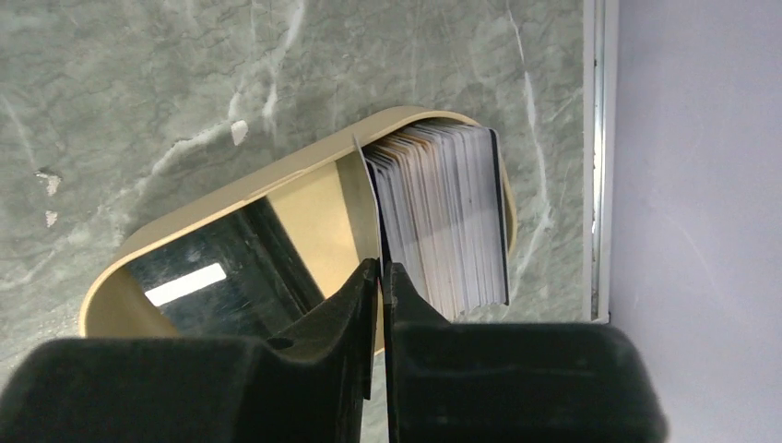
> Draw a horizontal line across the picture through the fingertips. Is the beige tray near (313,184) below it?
No.
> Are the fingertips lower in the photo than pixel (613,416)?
No.
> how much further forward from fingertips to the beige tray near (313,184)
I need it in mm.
59 millimeters along the approach axis.
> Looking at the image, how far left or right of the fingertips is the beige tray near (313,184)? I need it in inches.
Probably 1.4 inches to the left.
